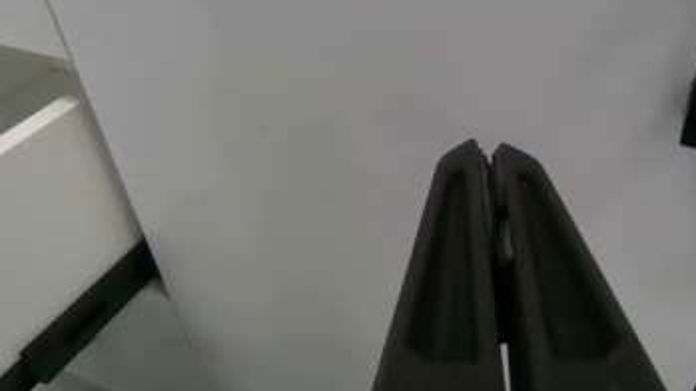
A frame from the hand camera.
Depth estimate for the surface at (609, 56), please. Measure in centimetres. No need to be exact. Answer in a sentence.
Along the camera's viewing axis, the surface at (609, 56) is 24 cm out.
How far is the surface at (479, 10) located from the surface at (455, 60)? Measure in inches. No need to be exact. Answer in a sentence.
The Euclidean distance from the surface at (479, 10) to the surface at (455, 60) measures 1 in.
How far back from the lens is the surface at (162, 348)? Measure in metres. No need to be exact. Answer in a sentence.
The surface at (162, 348) sits 0.62 m from the camera.
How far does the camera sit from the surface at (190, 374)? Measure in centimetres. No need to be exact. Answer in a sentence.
Seen from the camera, the surface at (190, 374) lies at a depth of 63 cm.
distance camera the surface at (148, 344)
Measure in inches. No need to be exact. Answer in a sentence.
In camera coordinates, the surface at (148, 344) has a depth of 25 in.
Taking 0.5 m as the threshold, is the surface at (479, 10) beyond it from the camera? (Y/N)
N.
